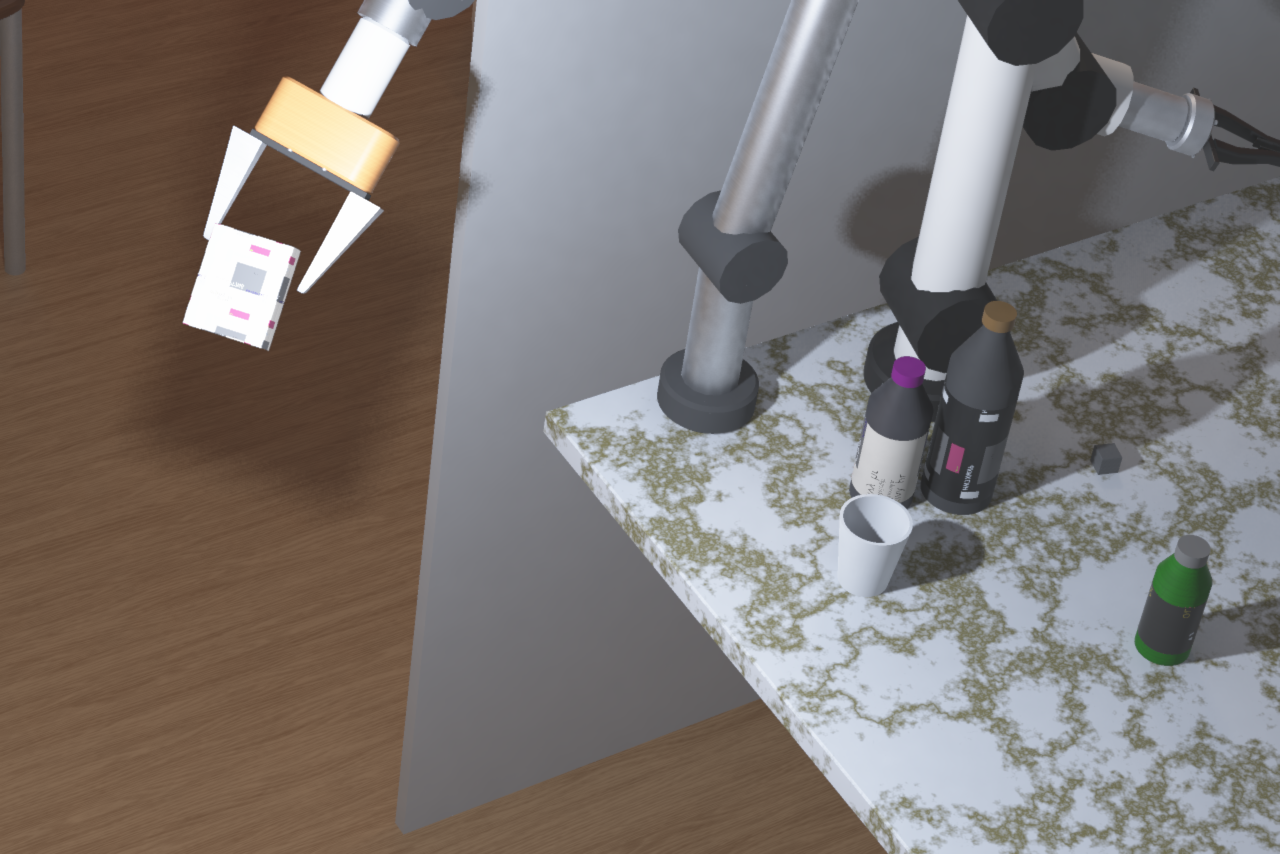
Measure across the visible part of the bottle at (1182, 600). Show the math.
True size ≈ 5.1 cm
Edges: (1149, 590), (1204, 608)
Size in the image = √((1204 - 1149)² + (608 - 590)²) = 58 px
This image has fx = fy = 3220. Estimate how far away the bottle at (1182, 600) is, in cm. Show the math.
Distance from the camera = focal length × true size / size in the image = 3220 × 5.1 / 58 = 283.1 cm
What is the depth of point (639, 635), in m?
3.713
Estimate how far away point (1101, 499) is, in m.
3.097
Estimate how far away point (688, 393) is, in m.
3.088
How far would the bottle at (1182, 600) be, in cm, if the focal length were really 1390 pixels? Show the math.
Distance from the camera = focal length × true size / size in the image = 1390 × 5.1 / 58 = 122.2 cm
